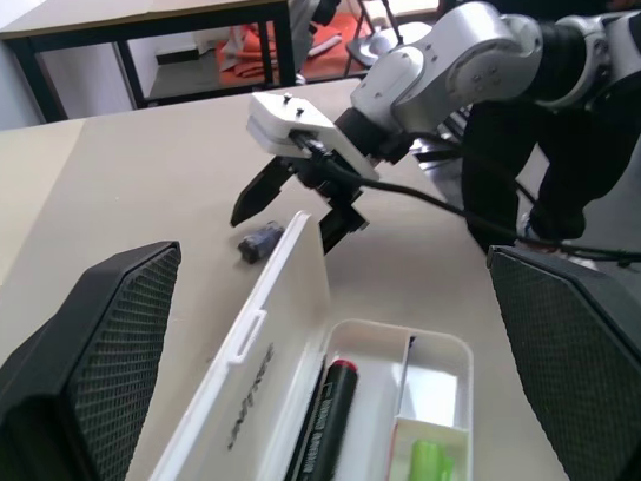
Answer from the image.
Query: Can you see whether the surface at x=118, y=330 or the surface at x=239, y=436 is farther from the camera?
Result: surface at x=239, y=436
Query: What is the distance between the camera and the surface at x=596, y=27 in centimetres? Digits only.
Result: 33.0
Query: Determine whether the surface at x=572, y=40 is positioned farther from the camera than the surface at x=24, y=350.
Result: Yes.
Query: Who is nearer to the camera, the surface at x=384, y=302 or the surface at x=306, y=456?
Result: surface at x=306, y=456
Query: What is the true 3D distance from the surface at x=596, y=27 to the surface at x=239, y=436 in centimetres? Digits only.
Result: 35.5
